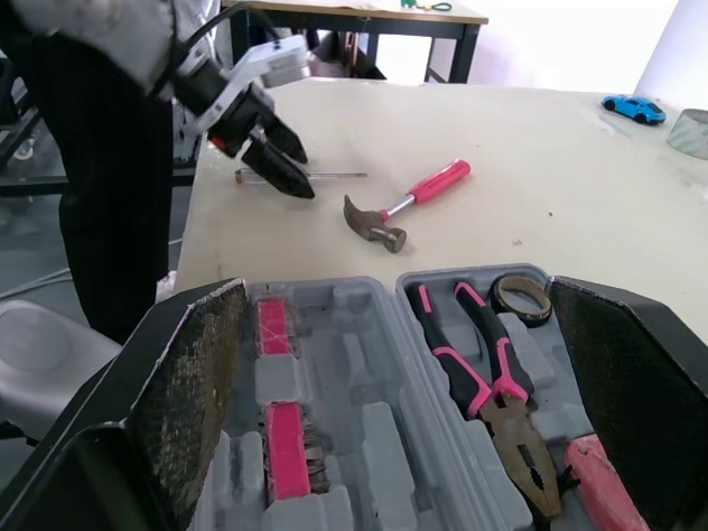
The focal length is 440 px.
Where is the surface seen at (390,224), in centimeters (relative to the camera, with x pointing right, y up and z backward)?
(3.2, 3.6, -38.6)

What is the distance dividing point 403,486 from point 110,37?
37.5cm

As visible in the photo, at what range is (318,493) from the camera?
0.195 metres

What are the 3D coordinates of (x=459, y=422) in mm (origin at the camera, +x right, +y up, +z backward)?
(54, -81, -221)

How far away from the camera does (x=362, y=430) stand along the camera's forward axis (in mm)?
222

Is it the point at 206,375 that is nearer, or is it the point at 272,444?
the point at 206,375

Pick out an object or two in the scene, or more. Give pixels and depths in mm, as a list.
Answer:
- tool case [366, 422]: 221 mm

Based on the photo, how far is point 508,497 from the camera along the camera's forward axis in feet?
0.647

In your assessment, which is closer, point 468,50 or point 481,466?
point 481,466

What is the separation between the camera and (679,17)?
712 mm

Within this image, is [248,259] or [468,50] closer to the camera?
[248,259]

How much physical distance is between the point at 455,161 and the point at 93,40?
13.43 inches

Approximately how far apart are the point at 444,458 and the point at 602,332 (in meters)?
0.150

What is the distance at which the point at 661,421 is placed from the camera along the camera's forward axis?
6.4cm

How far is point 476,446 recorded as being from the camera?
215 mm

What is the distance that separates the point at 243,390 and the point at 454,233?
0.229 m

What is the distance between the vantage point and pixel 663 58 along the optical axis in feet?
2.426

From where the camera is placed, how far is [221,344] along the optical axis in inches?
3.30
